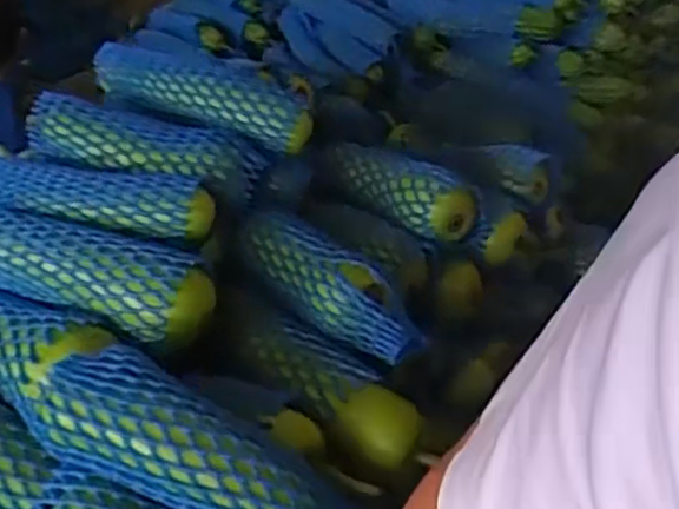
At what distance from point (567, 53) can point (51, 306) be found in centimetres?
89.7

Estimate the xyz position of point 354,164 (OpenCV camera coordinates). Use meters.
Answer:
(0.015, -0.095, 0.812)

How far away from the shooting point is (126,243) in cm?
61.5

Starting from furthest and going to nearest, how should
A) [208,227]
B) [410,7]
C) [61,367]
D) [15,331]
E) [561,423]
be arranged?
[410,7]
[208,227]
[15,331]
[61,367]
[561,423]

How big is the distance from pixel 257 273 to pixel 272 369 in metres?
0.099

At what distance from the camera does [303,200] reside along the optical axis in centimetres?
78.0

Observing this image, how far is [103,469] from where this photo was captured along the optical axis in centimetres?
50.4

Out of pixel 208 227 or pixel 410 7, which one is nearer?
pixel 208 227

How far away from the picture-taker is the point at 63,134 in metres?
0.710

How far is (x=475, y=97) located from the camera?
123.5 cm

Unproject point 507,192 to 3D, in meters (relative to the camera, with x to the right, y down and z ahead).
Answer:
(0.177, -0.065, 0.816)

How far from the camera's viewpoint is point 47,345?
56.0cm

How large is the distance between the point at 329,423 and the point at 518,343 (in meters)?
0.334

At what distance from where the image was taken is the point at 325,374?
1.943 feet

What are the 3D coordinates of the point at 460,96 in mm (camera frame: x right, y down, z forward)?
(193, -254, 1238)

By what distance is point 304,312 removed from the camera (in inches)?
25.53

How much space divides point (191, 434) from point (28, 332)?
166 mm

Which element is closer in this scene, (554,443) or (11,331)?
(554,443)

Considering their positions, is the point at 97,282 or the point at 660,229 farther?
the point at 97,282

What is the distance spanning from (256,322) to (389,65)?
0.691m

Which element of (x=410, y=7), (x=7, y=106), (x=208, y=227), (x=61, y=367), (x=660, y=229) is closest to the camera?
(x=660, y=229)

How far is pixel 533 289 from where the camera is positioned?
2.867 feet

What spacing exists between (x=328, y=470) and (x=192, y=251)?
211mm
